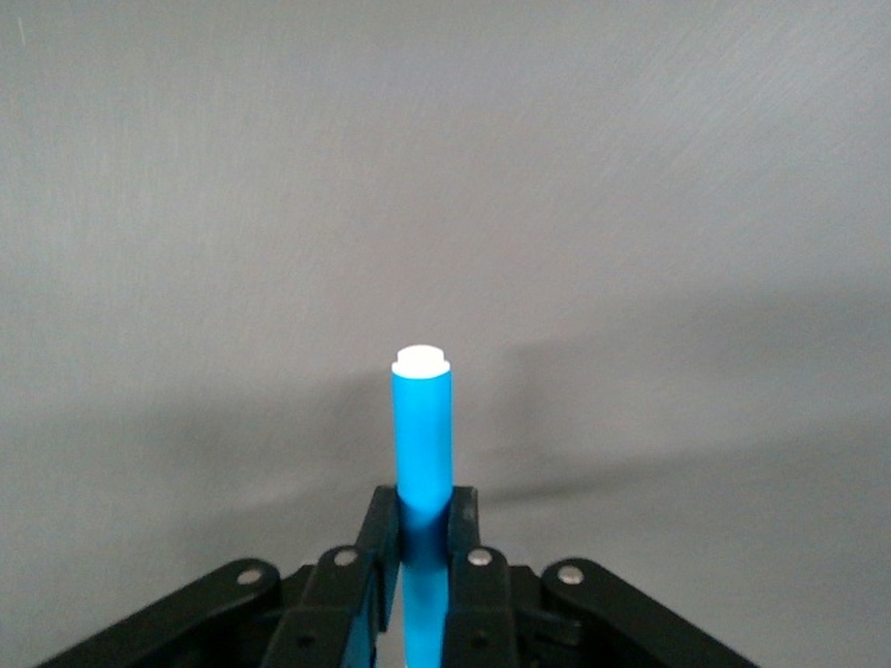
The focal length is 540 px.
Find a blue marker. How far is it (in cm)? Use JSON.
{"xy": [422, 372], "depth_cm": 13.3}
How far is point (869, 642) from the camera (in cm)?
21.8
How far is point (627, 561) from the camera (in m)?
0.215
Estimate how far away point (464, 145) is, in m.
0.193
